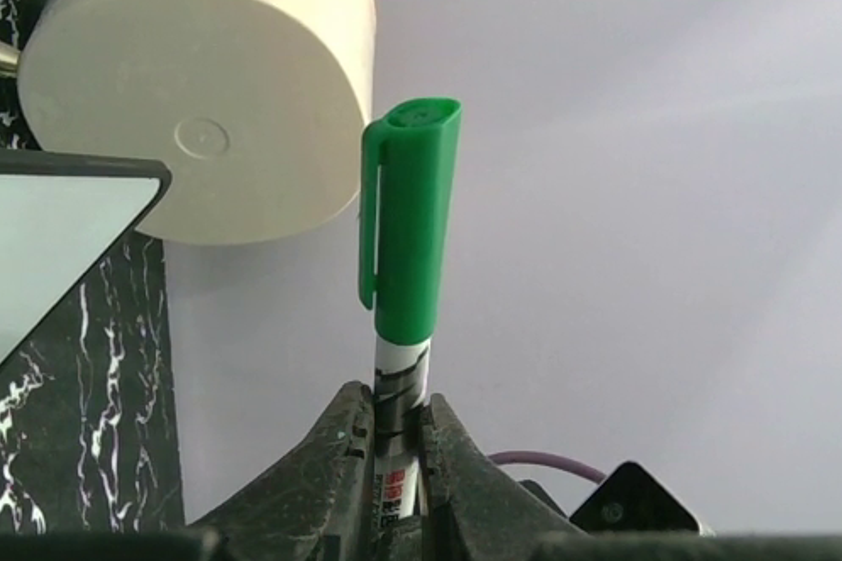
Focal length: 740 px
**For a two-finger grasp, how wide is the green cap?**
1.4 centimeters

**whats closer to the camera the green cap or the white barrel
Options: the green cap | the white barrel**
the green cap

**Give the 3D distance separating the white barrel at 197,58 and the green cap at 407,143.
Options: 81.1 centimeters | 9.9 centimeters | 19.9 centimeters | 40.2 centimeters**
40.2 centimeters

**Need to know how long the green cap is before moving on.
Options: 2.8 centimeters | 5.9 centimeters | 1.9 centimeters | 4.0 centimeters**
4.0 centimeters

